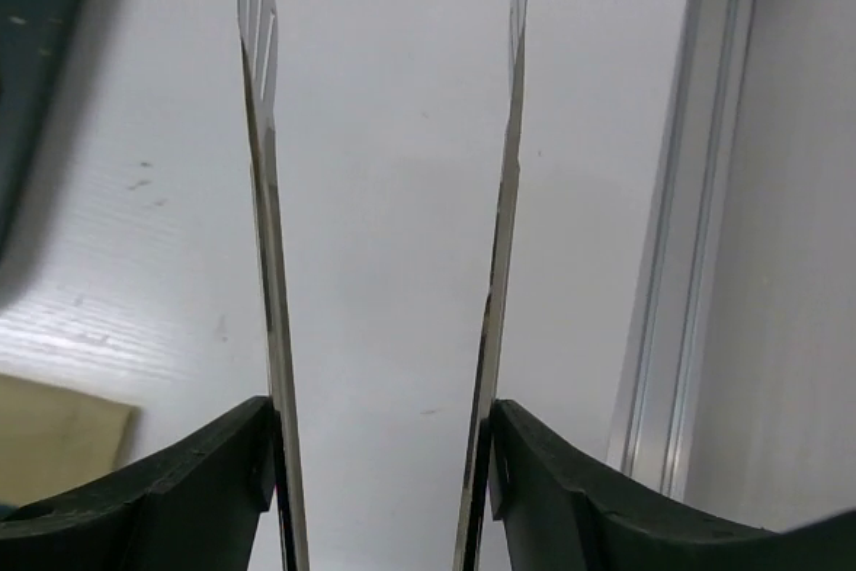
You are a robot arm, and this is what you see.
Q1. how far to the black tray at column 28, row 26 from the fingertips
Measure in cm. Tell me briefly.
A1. About 29.4 cm.

